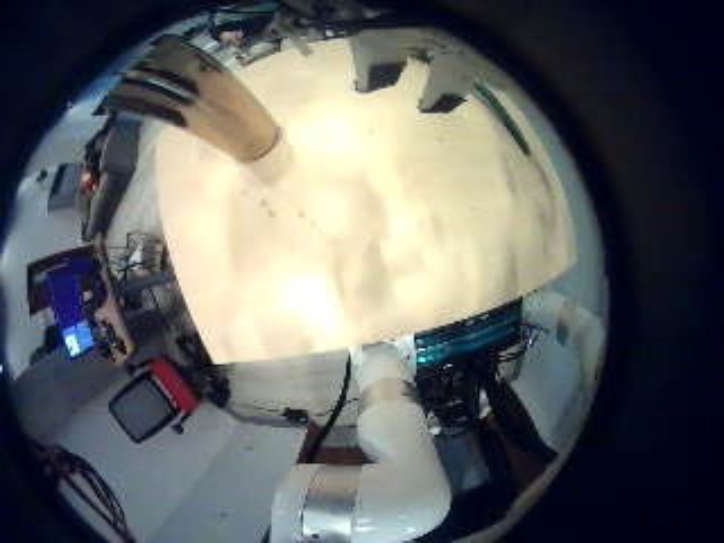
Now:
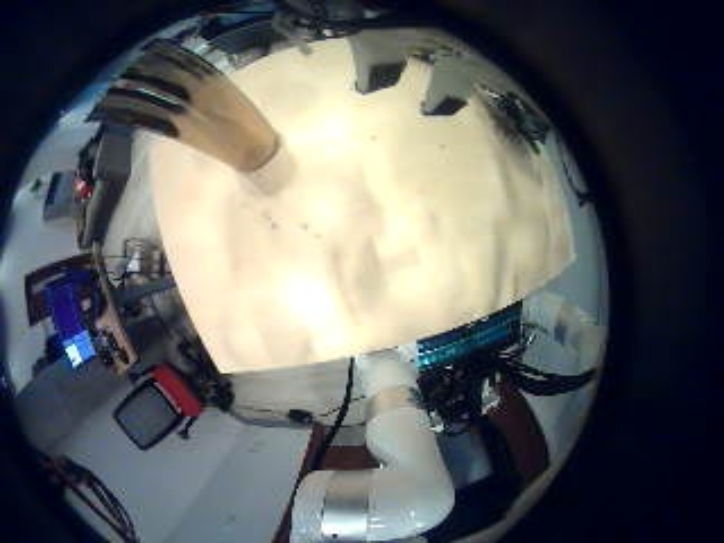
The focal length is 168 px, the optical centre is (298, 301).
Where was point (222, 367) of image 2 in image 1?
[218, 358]
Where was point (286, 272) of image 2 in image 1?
[283, 260]
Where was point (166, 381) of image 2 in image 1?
[163, 374]
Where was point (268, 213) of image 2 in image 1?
[267, 201]
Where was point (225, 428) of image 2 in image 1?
[220, 425]
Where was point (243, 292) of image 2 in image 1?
[240, 281]
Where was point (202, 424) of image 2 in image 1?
[197, 419]
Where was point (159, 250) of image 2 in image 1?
[162, 243]
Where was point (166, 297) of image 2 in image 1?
[166, 291]
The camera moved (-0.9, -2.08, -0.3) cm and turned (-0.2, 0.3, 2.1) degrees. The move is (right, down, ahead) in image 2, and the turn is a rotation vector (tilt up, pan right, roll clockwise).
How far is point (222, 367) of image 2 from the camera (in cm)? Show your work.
Match in image 1: (218, 358)
Lens distortion: too large to triangulate
Depth by eye ~ 41.5 cm
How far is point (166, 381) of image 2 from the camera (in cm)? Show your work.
Match in image 1: (163, 374)
Lens distortion: too large to triangulate
Depth by eye ~ 95.1 cm
